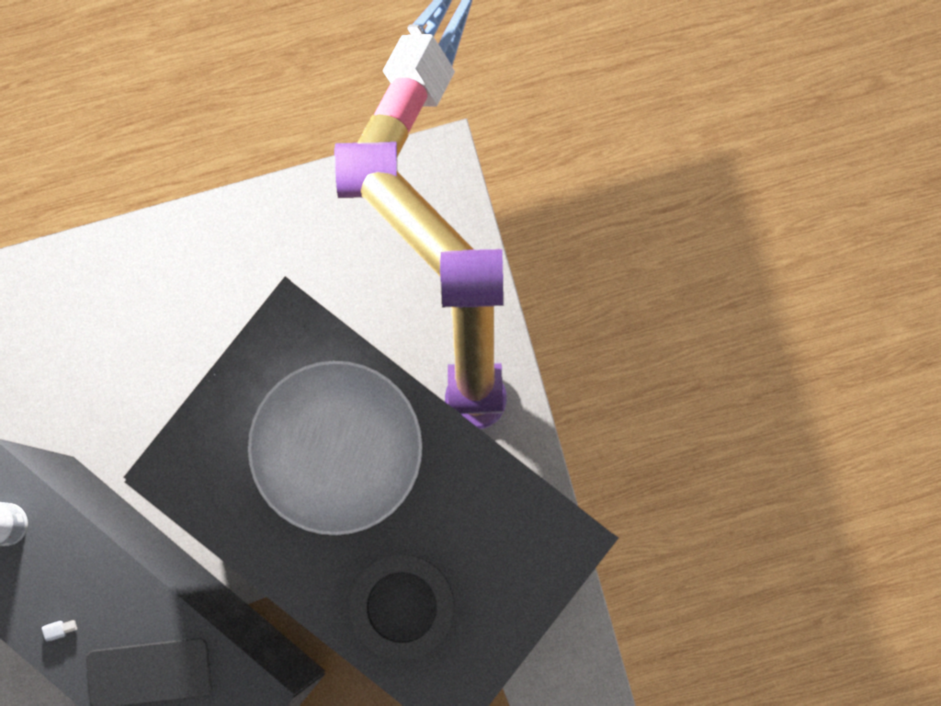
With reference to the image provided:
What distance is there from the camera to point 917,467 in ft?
12.032

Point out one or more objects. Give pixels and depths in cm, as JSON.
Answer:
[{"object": "plug", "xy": [58, 630], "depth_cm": 237.6}]

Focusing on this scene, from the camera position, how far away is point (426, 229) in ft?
7.770

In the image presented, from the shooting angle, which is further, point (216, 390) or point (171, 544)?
point (171, 544)

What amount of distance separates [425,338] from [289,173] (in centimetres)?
32.0

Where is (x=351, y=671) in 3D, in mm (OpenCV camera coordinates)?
(-172, 462, 2864)

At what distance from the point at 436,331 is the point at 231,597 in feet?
1.612

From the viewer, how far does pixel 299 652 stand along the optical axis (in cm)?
282.1

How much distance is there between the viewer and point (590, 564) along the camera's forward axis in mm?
2173

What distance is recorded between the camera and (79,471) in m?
2.784

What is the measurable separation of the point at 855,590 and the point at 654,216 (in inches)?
30.99

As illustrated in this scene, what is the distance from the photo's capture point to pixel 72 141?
12.267 feet

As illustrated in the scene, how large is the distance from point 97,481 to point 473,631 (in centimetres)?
87.4

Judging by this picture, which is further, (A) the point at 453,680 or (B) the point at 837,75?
(B) the point at 837,75

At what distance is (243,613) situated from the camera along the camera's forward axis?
272.9cm

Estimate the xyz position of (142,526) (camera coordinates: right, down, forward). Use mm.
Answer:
(-458, 242, 2763)

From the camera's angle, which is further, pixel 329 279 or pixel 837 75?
pixel 837 75

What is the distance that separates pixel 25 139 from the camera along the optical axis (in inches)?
147.24
